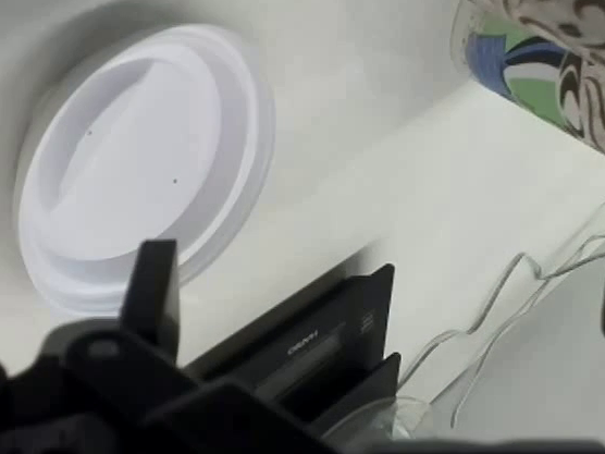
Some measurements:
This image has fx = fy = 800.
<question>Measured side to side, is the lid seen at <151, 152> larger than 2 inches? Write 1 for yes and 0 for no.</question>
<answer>1</answer>
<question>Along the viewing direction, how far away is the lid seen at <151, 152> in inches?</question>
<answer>10.0 inches</answer>
